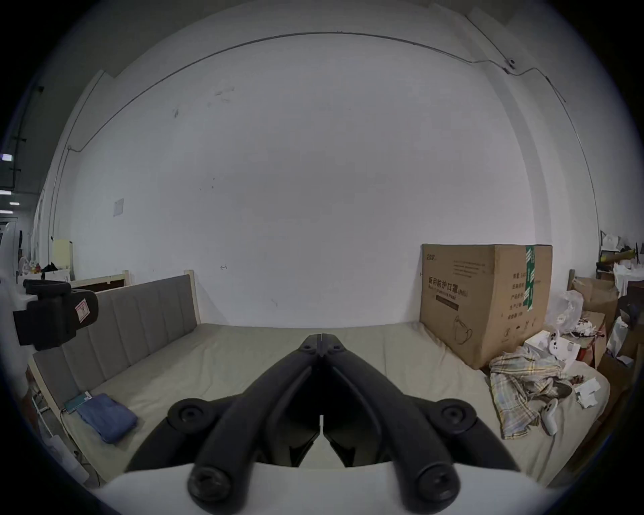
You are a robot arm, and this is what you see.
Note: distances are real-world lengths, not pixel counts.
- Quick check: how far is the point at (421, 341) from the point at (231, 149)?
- 64.4 inches.
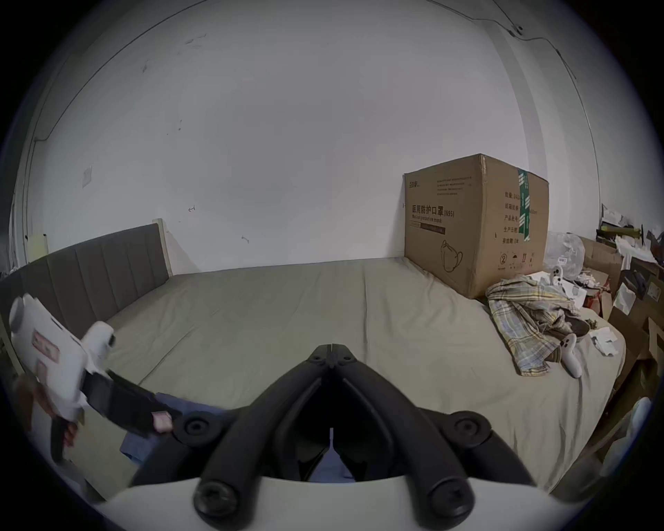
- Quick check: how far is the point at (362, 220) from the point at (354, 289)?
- 19.4 inches.
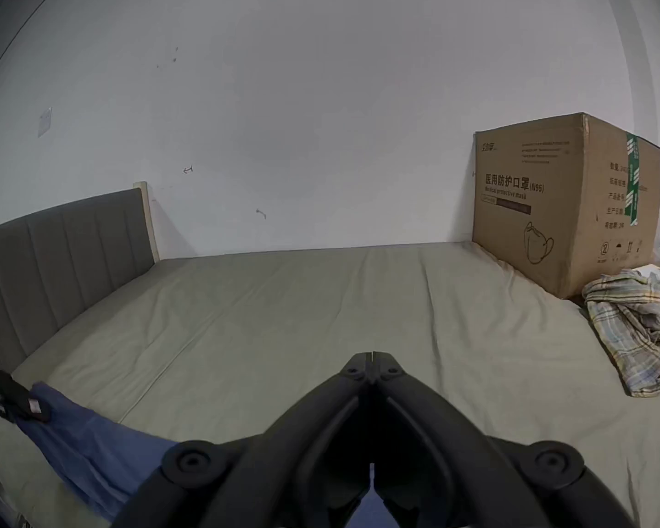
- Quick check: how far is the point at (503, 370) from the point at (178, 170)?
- 51.7 inches.
